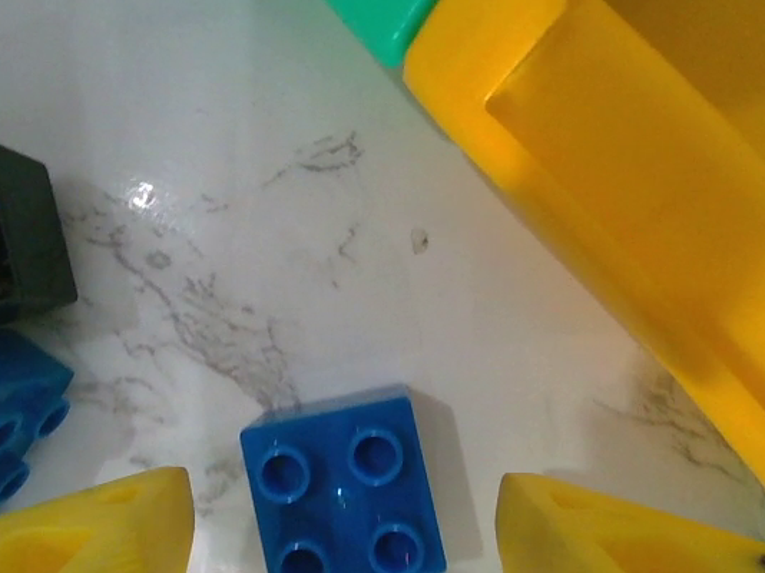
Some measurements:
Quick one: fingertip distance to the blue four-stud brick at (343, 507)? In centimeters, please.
0.5 centimeters

